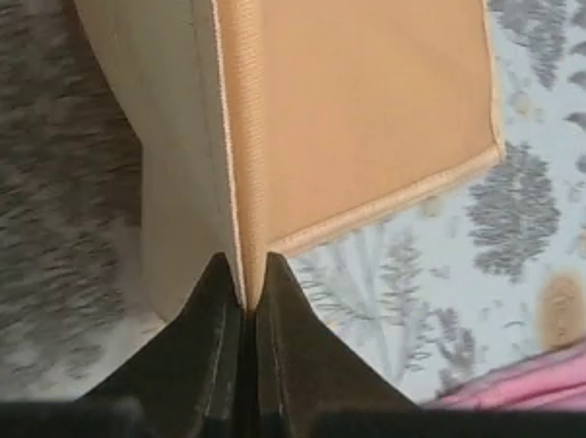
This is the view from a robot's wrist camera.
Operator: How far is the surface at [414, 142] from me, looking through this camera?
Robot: 258 millimetres.
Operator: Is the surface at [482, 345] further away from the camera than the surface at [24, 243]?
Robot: Yes.
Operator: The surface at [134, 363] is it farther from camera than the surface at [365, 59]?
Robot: No.
